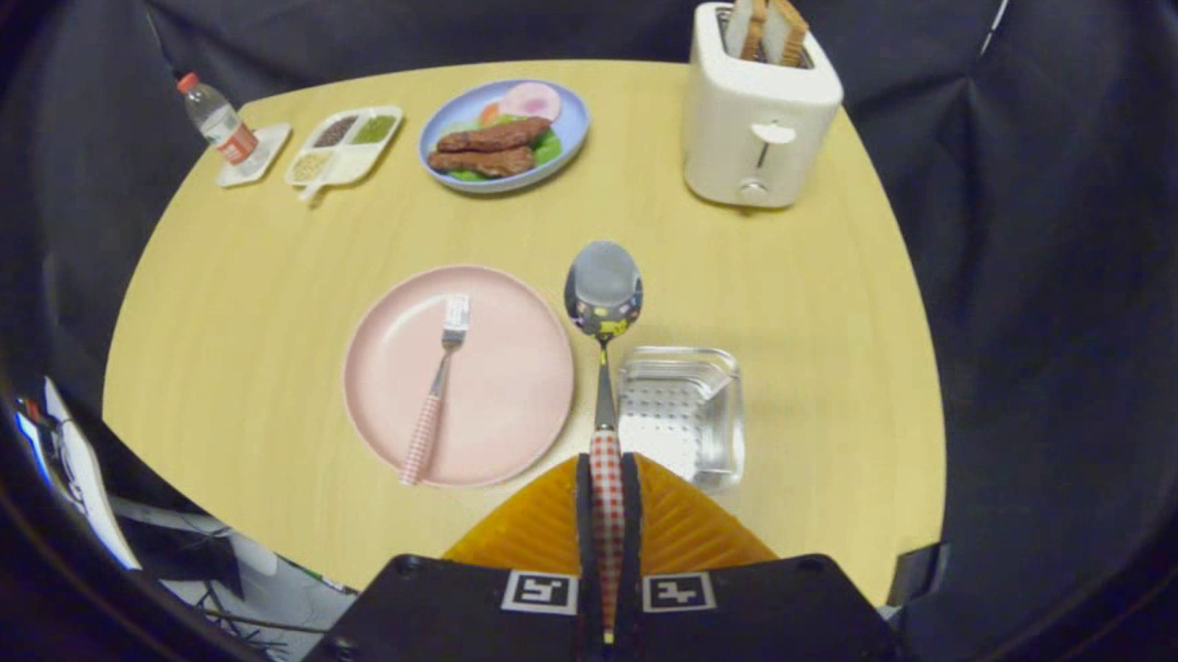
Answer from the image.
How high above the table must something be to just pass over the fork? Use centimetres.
1.8 cm
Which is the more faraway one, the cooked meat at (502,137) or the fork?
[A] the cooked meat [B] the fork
A
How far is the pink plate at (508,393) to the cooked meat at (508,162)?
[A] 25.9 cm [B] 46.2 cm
A
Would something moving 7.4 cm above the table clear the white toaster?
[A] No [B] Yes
A
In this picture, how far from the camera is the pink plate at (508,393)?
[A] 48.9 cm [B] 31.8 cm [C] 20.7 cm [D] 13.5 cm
B
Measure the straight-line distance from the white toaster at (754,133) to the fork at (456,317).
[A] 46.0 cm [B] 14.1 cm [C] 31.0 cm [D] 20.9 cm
C
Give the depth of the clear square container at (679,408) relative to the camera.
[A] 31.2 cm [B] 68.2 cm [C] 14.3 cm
A
